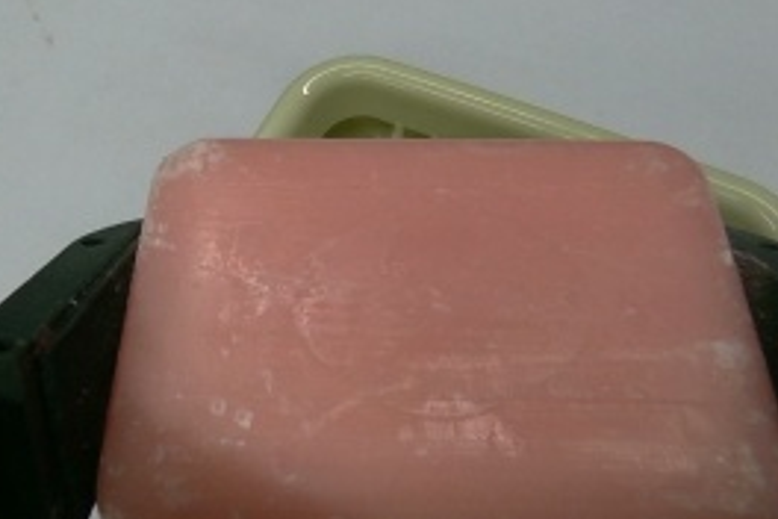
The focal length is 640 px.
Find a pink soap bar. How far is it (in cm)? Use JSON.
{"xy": [443, 373], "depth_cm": 6.9}
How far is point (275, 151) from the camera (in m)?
0.084
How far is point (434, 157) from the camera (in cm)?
8.3
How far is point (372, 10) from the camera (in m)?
0.208
